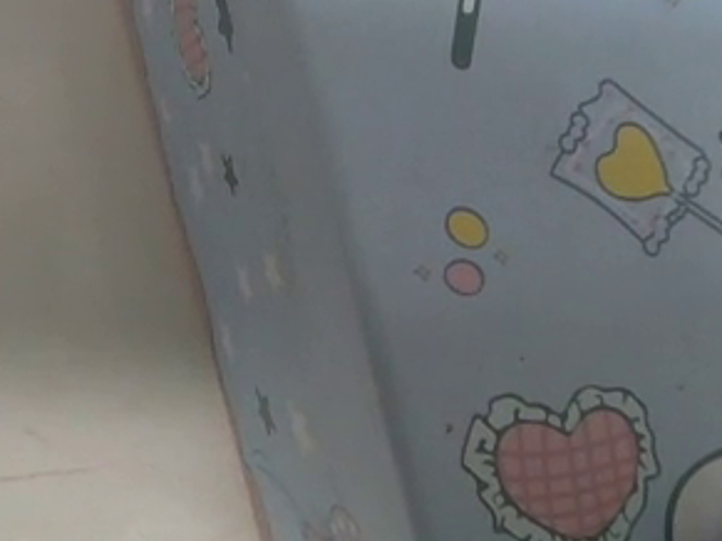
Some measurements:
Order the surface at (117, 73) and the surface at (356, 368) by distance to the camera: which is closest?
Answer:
surface at (356, 368)
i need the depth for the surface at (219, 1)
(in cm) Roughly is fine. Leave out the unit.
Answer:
10
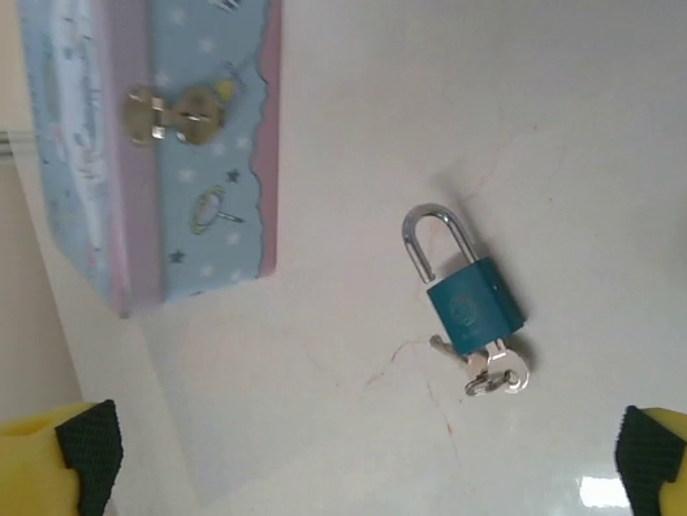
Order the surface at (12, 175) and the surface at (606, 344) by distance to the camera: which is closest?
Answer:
surface at (606, 344)
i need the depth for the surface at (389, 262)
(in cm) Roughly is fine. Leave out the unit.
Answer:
20
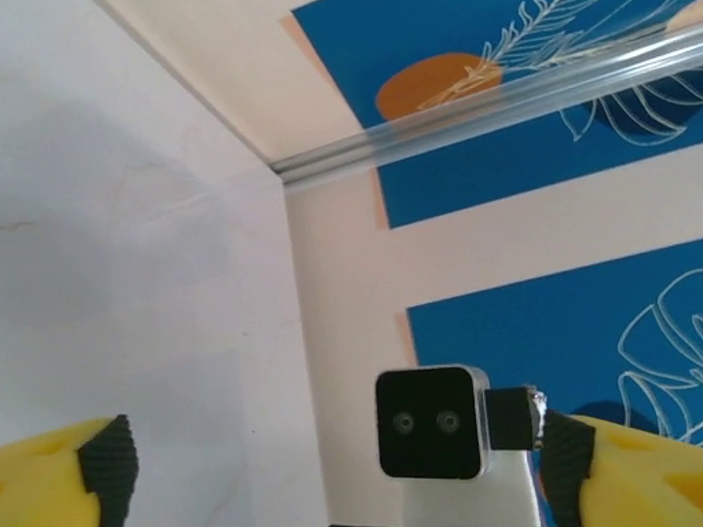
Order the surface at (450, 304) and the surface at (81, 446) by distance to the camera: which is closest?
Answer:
surface at (81, 446)
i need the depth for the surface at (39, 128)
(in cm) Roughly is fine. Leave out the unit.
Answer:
33
